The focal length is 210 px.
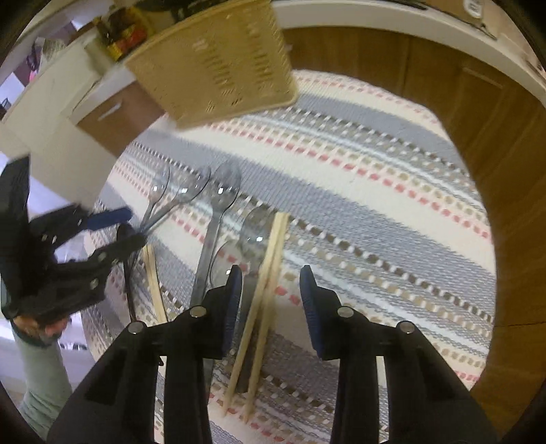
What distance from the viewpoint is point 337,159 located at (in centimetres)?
19.0

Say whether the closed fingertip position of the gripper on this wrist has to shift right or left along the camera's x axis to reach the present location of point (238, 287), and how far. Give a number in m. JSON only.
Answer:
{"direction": "left", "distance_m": 0.019}

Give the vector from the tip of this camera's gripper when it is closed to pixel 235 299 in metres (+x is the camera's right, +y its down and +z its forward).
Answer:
(-0.019, 0.001, -0.031)

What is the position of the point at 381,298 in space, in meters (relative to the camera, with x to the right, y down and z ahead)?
(0.085, 0.059, 0.139)

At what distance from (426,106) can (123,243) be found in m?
0.608

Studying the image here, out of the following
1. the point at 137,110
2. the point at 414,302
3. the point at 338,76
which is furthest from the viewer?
the point at 137,110

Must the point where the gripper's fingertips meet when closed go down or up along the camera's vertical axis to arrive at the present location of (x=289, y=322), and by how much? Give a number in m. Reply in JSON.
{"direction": "down", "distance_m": 0.042}

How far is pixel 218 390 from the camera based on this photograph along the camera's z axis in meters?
0.142

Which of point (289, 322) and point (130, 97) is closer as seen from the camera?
point (289, 322)

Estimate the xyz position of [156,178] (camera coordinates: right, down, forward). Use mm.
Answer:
(-161, -62, 257)

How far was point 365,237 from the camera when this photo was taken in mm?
159

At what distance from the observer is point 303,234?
174 mm

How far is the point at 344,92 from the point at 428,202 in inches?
6.70

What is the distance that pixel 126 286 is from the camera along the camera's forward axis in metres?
0.207

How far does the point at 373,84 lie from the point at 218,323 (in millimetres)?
485

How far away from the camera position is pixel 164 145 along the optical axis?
28.0 cm

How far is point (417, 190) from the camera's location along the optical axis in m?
0.157

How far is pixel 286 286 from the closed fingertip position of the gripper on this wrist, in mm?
39

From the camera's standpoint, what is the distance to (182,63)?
0.554ft

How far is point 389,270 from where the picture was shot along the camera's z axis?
0.474 ft

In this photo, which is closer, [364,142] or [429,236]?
[429,236]

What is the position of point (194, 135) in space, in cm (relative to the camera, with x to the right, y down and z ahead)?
(-10.9, -12.2, 26.4)

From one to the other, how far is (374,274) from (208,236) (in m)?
0.152

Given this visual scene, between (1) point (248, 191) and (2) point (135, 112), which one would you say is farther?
(2) point (135, 112)

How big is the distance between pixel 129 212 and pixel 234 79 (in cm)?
18.9

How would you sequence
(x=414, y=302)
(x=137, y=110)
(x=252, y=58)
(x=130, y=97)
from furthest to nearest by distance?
1. (x=137, y=110)
2. (x=130, y=97)
3. (x=252, y=58)
4. (x=414, y=302)

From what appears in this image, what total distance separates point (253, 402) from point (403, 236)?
0.192 metres
